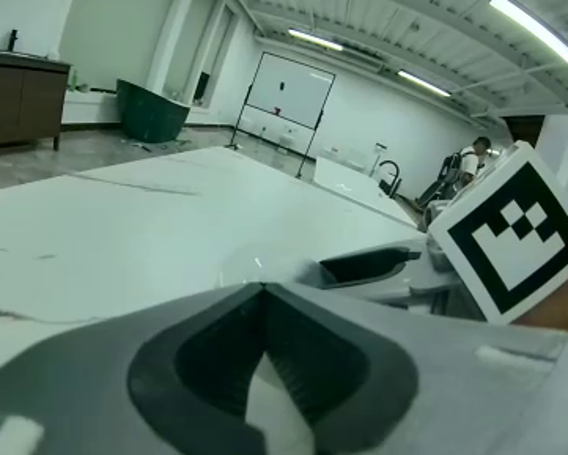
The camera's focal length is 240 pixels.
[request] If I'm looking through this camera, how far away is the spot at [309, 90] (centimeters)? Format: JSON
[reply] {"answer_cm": 308}
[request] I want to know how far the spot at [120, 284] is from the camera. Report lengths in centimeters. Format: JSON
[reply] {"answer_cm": 17}
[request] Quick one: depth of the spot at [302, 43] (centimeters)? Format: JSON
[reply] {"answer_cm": 376}
